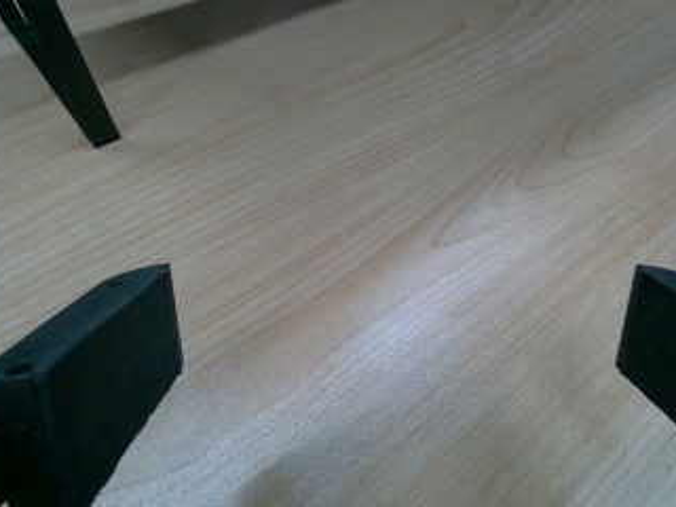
I'd like to know how much farther point (70, 186) is than point (400, 398) from where the camera is. I need it in inches.
=> Around 3.2in
I'd like to know how much farther point (231, 85) is than point (565, 320) from where the camera is. I need it in inches.
=> Around 4.9in
